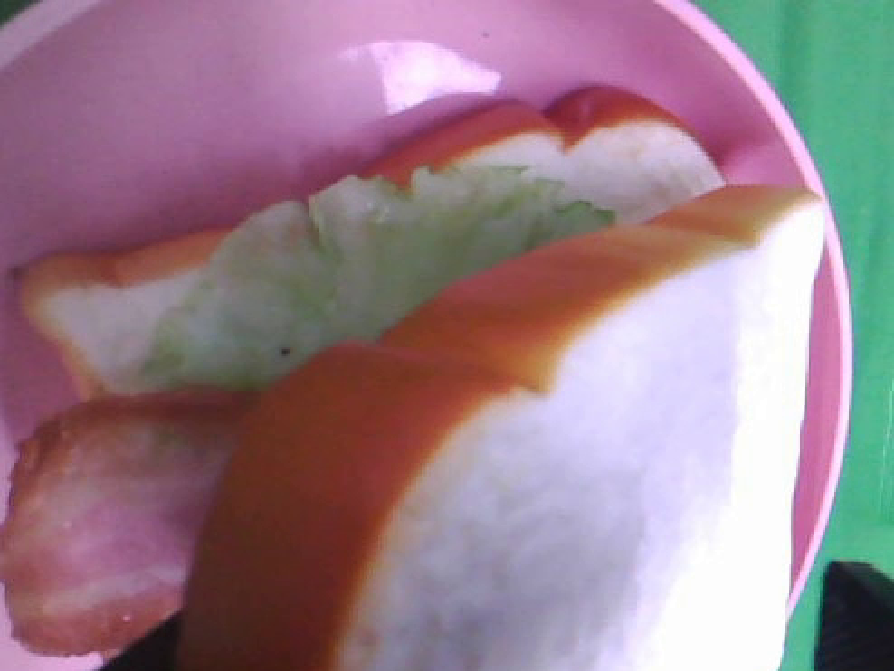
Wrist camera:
[INFO] offset from gripper axis to the bacon strip: 6.3 cm left, 1.4 cm up
[INFO] side offset from the jaws to the bread slice seen at x=619, y=154: 1.5 cm right
[INFO] left/right shift for the pink plate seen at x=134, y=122: 6.3 cm left
